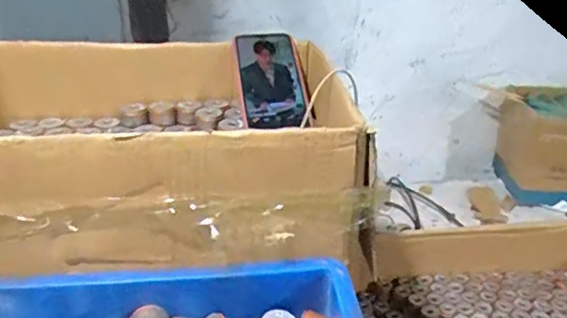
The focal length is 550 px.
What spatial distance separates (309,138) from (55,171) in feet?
0.674

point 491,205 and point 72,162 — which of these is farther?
point 491,205

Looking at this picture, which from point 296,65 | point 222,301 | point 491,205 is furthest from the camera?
point 491,205

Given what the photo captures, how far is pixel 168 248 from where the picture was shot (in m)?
0.469

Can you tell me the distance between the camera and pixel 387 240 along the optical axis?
778 millimetres

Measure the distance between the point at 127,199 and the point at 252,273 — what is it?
0.125 metres

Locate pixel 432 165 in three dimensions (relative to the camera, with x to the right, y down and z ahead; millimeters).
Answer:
(375, 17, 1383)

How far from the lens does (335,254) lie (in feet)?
1.586

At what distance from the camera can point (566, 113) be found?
1183 millimetres

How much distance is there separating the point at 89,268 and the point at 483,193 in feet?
3.137

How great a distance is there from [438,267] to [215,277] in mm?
426

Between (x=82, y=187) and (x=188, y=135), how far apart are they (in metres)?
0.094

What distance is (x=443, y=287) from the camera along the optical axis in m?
0.744

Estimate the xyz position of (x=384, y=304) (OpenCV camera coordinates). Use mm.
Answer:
(137, 199, 749)

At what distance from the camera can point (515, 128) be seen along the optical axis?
1.233 m

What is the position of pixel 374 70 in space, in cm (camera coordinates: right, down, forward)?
(21.0, -20.5, 127.4)

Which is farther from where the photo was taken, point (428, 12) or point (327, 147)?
point (428, 12)

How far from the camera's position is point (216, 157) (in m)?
0.447

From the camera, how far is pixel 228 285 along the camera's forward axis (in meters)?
0.485

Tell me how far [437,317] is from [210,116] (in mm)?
386

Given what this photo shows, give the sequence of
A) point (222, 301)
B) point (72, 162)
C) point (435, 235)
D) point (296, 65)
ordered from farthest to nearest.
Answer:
point (435, 235), point (296, 65), point (222, 301), point (72, 162)

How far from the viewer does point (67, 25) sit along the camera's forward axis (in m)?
0.879

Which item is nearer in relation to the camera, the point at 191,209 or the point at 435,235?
the point at 191,209
